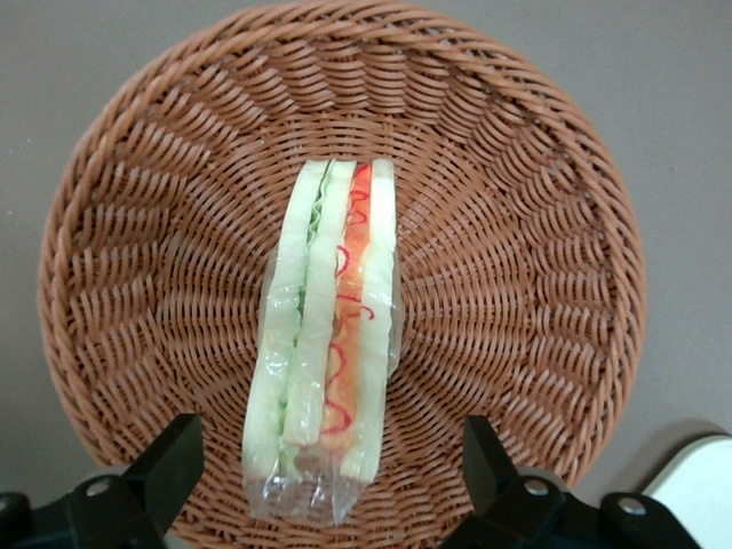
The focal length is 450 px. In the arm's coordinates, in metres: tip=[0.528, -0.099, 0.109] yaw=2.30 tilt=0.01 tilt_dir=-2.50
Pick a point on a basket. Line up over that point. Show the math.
Basket: at (549, 287)
Spot straight below the gripper: (336, 422)
Gap right in the image: about 0.114 m
Gap up in the image: about 0.033 m
Image right, in the arm's axes = (cos(yaw), sin(yaw)) = (cos(2.30), sin(2.30)) = (-0.666, 0.746)
Image up, in the arm's axes = (-sin(yaw), cos(yaw)) = (-0.746, -0.666)
Move = gap right * image right + gap up * image up = 0.114 * (-0.666, 0.746) + 0.033 * (-0.746, -0.666) = (-0.101, 0.063) m
Goal = tip + move = (0.528, -0.099) + (-0.101, 0.063) = (0.427, -0.036) m
Distance to move = sqrt((-0.101)^2 + 0.063^2) = 0.119 m
Lined up before the move (within 0.02 m)? 0.119 >= 0.02, so no
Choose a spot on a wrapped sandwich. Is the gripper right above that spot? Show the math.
Wrapped sandwich: at (326, 343)
Spot straight below the gripper: (336, 422)
Gap right in the image: about -0.003 m
Gap up in the image: about 0.028 m
Image right, in the arm's axes = (cos(yaw), sin(yaw)) = (cos(2.30), sin(2.30)) = (-0.666, 0.746)
Image up, in the arm's axes = (-sin(yaw), cos(yaw)) = (-0.746, -0.666)
Move = gap right * image right + gap up * image up = -0.003 * (-0.666, 0.746) + 0.028 * (-0.746, -0.666) = (-0.019, -0.021) m
Goal = tip + move = (0.528, -0.099) + (-0.019, -0.021) = (0.509, -0.120) m
Distance to move = sqrt((-0.019)^2 + (-0.021)^2) = 0.028 m
Lined up (within 0.02 m)? 0.028 >= 0.02, so no
